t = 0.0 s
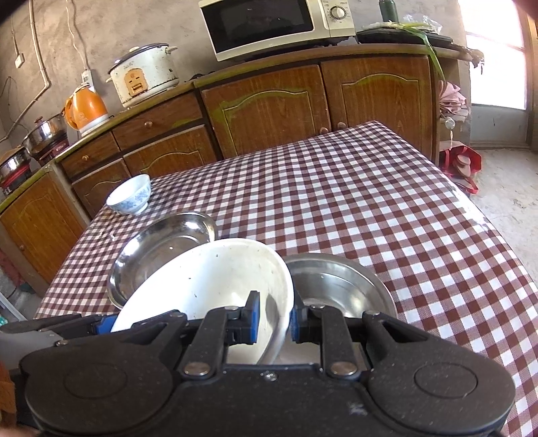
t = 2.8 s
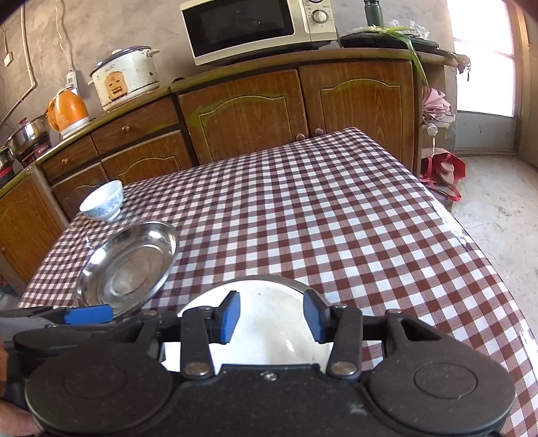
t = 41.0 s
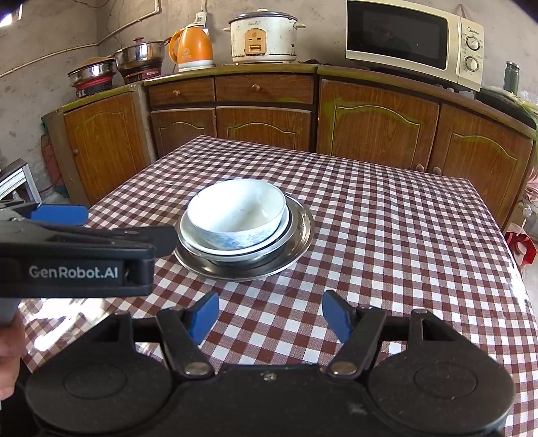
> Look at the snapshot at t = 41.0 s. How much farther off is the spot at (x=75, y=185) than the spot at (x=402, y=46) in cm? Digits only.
57.3
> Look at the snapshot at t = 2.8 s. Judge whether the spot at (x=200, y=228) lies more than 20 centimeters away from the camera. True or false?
True
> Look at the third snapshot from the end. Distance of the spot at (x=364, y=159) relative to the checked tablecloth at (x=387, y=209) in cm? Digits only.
18.7
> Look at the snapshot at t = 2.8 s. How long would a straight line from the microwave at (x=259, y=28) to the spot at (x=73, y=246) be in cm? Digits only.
82.1
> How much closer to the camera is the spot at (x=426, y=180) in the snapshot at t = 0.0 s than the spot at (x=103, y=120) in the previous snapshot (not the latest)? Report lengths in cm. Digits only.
30.2
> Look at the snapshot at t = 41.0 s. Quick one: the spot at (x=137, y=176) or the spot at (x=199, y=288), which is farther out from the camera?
spot at (x=137, y=176)
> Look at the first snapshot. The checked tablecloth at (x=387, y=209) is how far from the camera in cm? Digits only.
36.1
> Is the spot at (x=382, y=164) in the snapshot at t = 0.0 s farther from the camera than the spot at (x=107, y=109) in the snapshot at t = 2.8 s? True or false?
False
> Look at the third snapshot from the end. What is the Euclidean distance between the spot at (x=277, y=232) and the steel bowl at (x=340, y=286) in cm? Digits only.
16.3
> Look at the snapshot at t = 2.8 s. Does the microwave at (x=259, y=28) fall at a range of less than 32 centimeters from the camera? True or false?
False
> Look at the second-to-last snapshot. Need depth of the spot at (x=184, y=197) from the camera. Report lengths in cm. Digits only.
53.6
